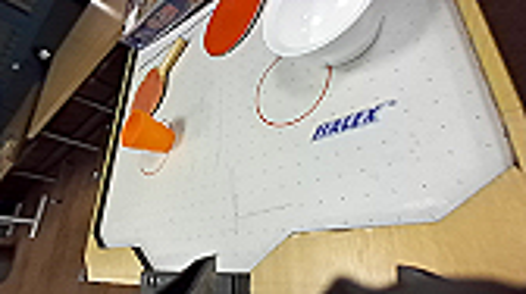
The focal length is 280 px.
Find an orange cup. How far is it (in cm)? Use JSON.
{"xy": [145, 136], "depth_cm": 51.2}
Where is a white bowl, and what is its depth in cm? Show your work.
Position in the image: (324, 29)
Edge pixels: (264, 32), (377, 32)
Span in the image = 377 − 264 = 113 px
Real span ≈ 13.1 cm
Depth = focal length × real span ÷ span in the image = 280 × 13.1 ÷ 113 = 32.5 cm
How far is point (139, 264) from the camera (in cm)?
47.0
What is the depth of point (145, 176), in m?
0.559
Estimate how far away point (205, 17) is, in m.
0.637
